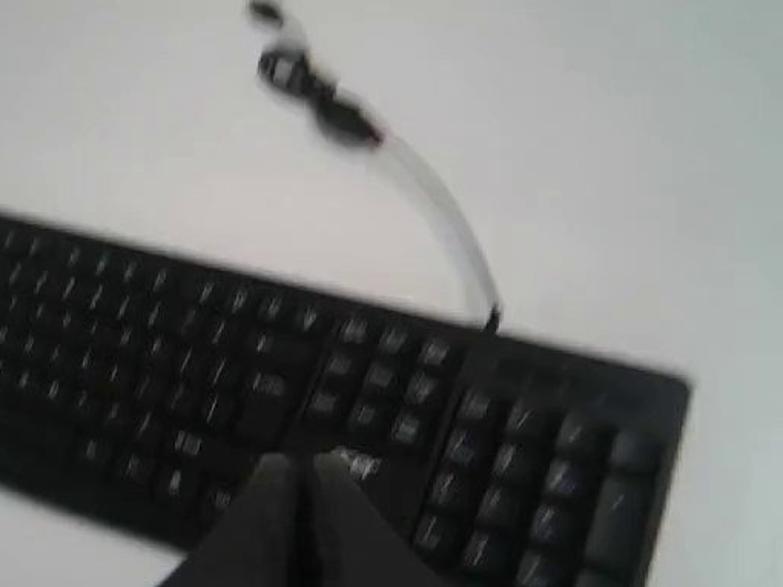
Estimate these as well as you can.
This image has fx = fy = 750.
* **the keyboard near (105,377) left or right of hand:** left
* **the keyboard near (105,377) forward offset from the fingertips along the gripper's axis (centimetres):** 24
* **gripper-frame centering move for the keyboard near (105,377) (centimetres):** 9 left and 7 down
